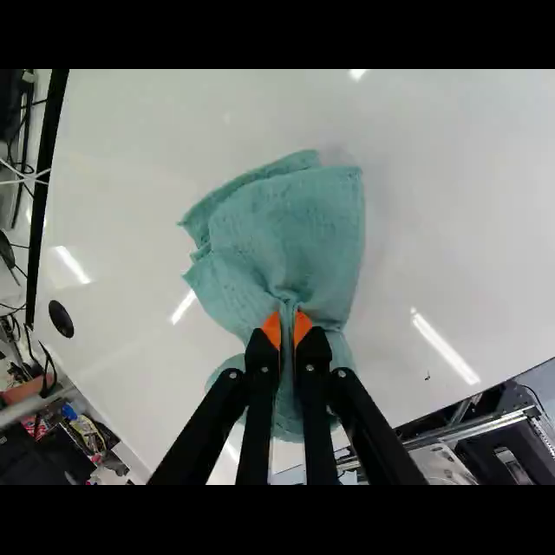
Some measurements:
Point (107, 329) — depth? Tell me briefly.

It's roughly 0.372 m from the lens.

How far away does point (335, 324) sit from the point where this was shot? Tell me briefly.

Roughly 0.175 m from the viewpoint.

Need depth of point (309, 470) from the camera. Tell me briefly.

It's roughly 0.079 m from the lens.

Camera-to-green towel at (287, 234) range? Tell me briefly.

0.165 m from the camera.

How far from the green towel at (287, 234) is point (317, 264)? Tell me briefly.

approx 0.034 m

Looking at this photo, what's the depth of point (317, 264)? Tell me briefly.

0.166 m from the camera.

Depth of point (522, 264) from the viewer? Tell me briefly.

0.148 m or so.

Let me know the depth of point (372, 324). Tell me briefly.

I'd say 0.199 m.

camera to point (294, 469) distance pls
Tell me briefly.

0.298 m or so.

